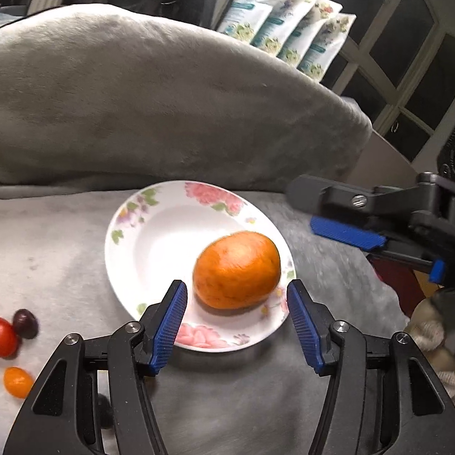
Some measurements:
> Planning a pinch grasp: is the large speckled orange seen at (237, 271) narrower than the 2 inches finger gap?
no
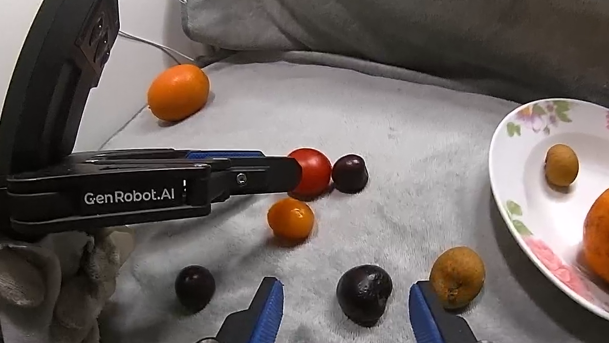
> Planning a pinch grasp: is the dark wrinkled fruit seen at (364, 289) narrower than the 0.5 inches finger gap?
no
